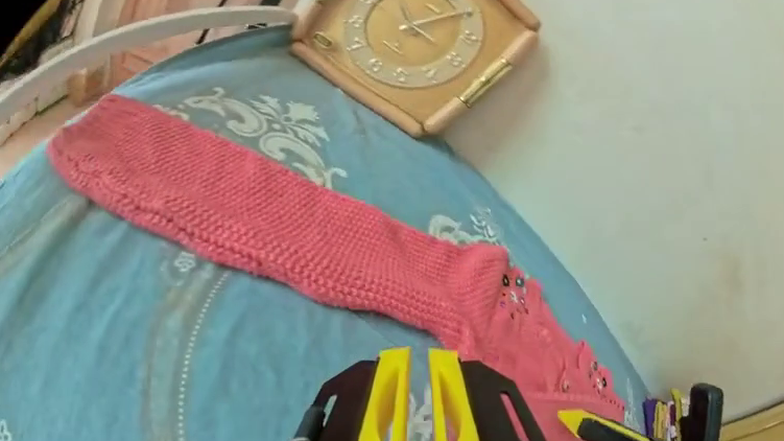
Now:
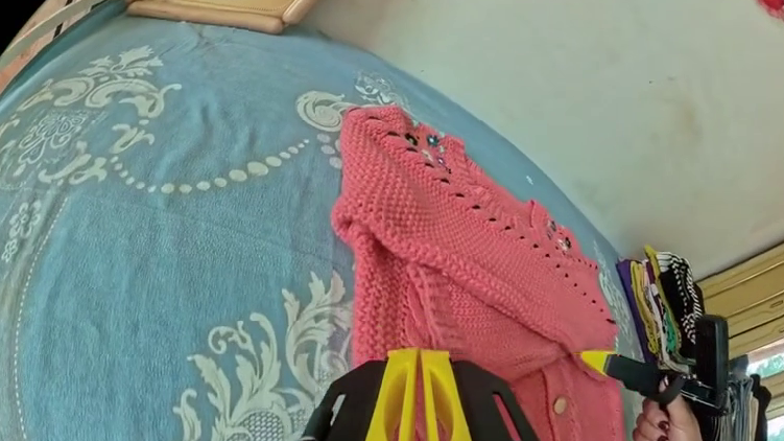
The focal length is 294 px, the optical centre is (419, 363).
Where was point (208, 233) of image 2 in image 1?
[361, 330]
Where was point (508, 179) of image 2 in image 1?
[568, 318]
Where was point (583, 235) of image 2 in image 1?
[619, 372]
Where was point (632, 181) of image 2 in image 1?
[673, 328]
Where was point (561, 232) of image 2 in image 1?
[599, 372]
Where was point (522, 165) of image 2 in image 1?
[581, 304]
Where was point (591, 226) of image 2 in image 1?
[628, 363]
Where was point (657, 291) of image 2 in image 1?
[674, 432]
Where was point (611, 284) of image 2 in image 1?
[633, 421]
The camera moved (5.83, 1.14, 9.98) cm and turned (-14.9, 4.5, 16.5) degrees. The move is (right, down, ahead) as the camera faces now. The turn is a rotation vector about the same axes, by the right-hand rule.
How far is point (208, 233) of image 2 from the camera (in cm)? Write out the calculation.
Match in image 1: (361, 330)
Lens distortion: too large to triangulate
Depth: about 17.1 cm
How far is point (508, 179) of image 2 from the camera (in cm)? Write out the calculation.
Match in image 1: (568, 318)
Lens distortion: too large to triangulate
Depth: about 50.5 cm
